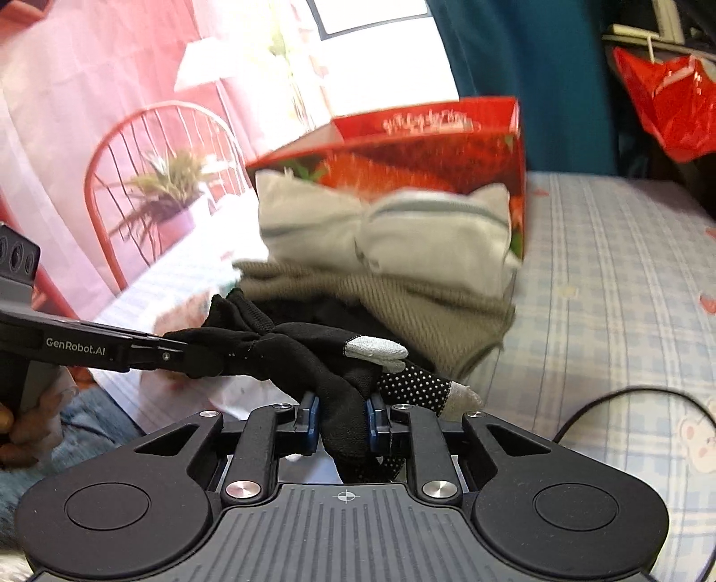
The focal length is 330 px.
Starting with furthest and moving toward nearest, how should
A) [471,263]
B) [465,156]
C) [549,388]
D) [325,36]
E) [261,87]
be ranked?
[325,36], [261,87], [465,156], [471,263], [549,388]

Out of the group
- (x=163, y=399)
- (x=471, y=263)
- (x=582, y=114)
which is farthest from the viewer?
(x=582, y=114)

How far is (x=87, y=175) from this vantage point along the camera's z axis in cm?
44.8

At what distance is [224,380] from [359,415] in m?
0.200

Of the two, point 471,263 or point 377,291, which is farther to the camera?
point 377,291

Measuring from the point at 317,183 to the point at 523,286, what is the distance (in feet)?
0.741

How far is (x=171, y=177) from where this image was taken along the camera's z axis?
23.80 inches

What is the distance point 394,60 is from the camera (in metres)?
1.554

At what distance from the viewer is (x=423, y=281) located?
0.816 feet

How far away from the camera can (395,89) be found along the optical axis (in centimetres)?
167.8

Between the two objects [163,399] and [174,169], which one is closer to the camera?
[163,399]

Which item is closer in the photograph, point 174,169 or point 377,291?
point 377,291

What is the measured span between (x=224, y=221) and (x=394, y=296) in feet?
1.667

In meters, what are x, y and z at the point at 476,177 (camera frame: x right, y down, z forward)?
(0.113, -0.114, 0.249)

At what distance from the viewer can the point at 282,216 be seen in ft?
1.024

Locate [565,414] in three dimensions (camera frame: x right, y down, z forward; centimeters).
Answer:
(13.8, 6.3, 16.7)

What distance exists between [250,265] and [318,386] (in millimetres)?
256

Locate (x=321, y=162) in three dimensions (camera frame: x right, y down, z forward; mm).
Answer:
(-20, -151, 312)

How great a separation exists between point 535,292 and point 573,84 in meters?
0.383

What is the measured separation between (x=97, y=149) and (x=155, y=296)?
1.086ft

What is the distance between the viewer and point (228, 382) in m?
0.278

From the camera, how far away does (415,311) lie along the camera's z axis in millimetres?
231

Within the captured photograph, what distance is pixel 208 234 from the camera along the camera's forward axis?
608mm
